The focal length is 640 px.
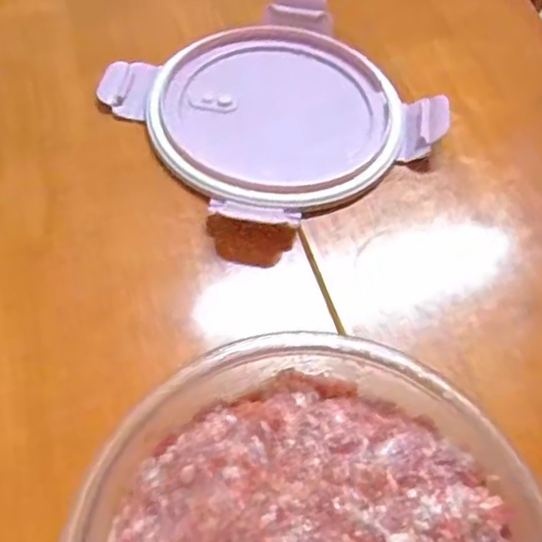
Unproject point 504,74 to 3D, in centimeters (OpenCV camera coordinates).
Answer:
(17.2, -14.4, 47.0)

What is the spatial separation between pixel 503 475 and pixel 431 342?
108mm

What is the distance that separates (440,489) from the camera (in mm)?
241

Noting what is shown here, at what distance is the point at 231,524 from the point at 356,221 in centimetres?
21.0

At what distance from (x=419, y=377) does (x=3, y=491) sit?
0.186 meters

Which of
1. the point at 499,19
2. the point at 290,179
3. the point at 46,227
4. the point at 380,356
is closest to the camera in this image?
the point at 380,356

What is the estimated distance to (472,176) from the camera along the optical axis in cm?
41.6

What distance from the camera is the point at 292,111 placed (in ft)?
1.434

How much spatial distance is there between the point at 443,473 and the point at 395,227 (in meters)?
0.176

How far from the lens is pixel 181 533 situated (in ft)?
0.750

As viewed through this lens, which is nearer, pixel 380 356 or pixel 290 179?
pixel 380 356

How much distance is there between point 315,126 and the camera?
431 mm

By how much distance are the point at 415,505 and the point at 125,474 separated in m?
0.108

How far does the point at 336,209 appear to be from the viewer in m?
0.390

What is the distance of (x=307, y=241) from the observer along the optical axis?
1.222 ft

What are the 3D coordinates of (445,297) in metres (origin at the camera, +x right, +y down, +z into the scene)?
(0.098, 0.015, 0.359)

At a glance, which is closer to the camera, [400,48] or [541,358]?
[541,358]

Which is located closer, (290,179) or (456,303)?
(456,303)

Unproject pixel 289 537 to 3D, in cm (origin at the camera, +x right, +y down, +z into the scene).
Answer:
(0.6, 9.2, 22.2)

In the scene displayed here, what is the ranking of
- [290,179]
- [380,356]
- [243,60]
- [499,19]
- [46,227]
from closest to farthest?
[380,356] → [46,227] → [290,179] → [243,60] → [499,19]

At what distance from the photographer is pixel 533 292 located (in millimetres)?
362

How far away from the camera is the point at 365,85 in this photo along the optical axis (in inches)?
17.44

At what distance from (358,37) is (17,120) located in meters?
0.257
